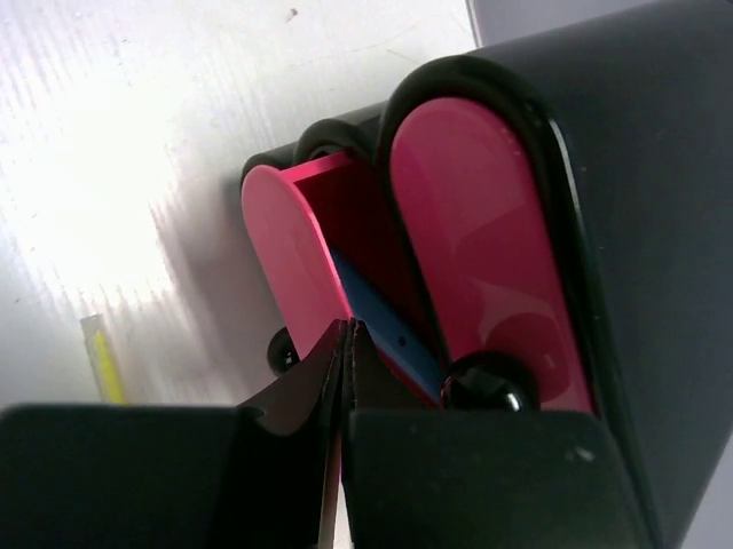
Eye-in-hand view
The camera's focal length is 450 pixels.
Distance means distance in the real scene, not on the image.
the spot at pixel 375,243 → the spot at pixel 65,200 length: 140 mm
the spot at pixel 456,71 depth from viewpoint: 115 mm
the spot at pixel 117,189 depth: 210 mm
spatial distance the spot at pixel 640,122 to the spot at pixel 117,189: 214 mm
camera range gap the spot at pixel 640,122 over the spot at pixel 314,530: 56 mm
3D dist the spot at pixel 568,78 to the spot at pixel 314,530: 118 mm
